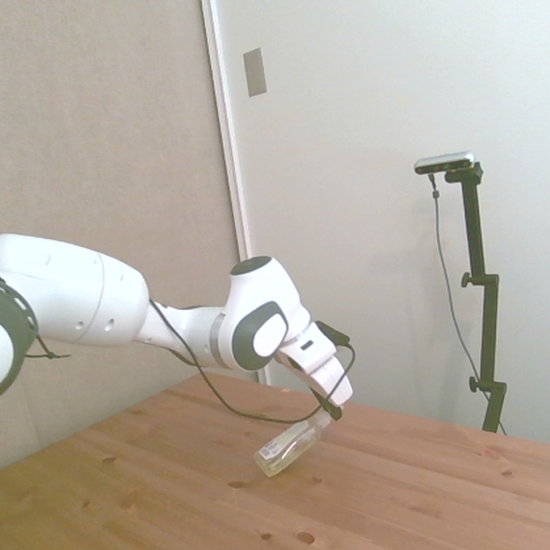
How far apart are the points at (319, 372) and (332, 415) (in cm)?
16.7
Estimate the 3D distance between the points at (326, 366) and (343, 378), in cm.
3.4
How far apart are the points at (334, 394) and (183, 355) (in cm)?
24.4
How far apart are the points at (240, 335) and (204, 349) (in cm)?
8.0
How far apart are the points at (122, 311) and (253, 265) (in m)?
0.25
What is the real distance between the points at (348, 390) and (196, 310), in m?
0.27
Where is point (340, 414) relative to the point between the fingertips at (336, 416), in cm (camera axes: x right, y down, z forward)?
0.6, -0.7, -1.0
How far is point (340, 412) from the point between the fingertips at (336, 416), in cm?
1.6
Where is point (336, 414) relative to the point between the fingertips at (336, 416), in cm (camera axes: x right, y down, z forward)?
-0.2, -0.8, -1.6
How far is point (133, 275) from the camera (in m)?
0.59
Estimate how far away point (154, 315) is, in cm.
74.0
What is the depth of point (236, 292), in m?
0.76
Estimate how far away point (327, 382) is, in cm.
80.1
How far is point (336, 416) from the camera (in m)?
0.94
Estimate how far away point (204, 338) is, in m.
0.77
